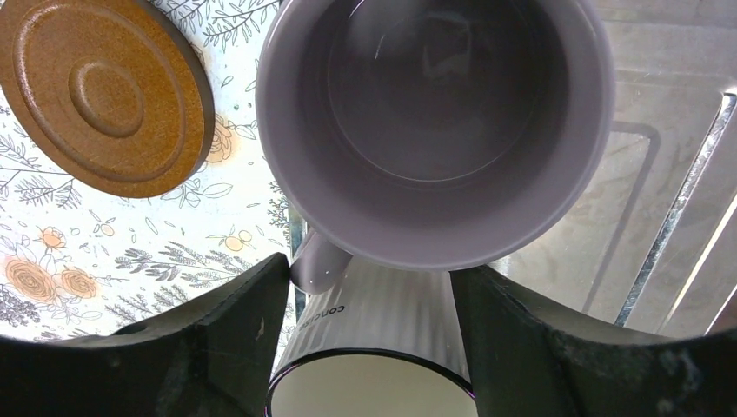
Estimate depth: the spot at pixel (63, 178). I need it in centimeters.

23.2 centimeters

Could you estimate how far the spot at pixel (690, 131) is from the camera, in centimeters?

16.5 centimeters

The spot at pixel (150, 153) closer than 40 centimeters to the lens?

yes

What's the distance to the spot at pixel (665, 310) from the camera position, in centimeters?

20.9 centimeters

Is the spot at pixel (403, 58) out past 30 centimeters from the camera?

no

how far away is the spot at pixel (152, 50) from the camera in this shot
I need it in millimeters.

176 millimeters

